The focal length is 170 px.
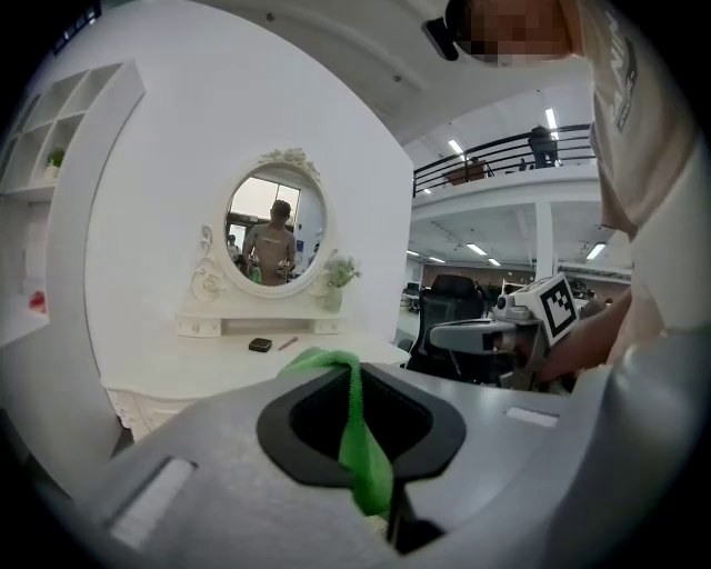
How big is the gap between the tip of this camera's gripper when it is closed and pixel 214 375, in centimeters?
47.8

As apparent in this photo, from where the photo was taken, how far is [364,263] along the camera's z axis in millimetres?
1021

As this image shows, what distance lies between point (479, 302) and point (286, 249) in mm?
1428

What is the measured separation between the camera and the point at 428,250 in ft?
17.027

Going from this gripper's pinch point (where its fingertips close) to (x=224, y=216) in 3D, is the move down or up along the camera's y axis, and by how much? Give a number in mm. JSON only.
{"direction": "up", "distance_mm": 326}

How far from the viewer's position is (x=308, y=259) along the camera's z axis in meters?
0.836

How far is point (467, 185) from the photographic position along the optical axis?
248.9 cm

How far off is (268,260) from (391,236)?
81.8 cm

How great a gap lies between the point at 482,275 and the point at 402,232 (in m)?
6.353

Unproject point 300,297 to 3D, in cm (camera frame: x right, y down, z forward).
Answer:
(-27.7, 8.3, 80.3)

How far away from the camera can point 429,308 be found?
134.2cm

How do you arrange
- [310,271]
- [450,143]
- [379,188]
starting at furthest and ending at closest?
[450,143] → [379,188] → [310,271]

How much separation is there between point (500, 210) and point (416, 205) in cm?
180.5

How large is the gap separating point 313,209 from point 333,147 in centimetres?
40.8

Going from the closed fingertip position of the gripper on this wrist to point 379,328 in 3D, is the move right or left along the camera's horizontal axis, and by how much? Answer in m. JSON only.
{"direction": "right", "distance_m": 0.155}

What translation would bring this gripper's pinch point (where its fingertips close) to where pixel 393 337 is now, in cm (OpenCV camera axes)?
(28.8, 39.4, 115.0)

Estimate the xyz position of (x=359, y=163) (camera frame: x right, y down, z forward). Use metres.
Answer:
(0.020, -0.738, 0.929)

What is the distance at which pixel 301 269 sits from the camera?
819 millimetres

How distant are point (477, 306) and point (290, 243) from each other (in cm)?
140.7

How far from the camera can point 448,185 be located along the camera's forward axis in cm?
310.1

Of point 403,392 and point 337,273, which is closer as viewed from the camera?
point 403,392

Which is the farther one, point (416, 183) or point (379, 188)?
point (416, 183)

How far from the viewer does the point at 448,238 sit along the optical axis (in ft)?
14.782

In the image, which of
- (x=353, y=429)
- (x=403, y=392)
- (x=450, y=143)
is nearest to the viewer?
(x=403, y=392)

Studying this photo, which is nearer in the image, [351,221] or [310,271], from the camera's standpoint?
[310,271]

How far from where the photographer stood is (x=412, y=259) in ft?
17.382

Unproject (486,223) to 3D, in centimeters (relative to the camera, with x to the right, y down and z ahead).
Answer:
(293.3, -128.3, 311.5)
